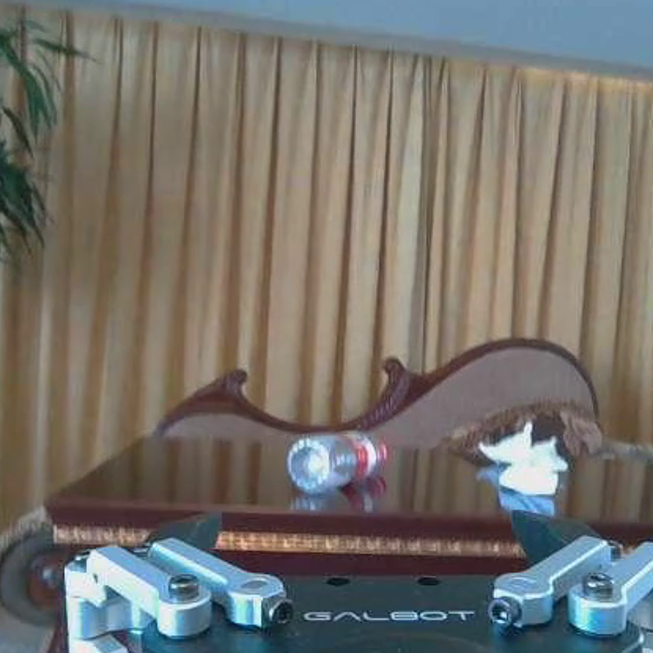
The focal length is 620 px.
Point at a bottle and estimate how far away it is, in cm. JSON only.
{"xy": [323, 461], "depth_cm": 68.2}
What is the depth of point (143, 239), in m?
2.702
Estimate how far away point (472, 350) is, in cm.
229.0
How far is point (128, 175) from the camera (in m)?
2.680
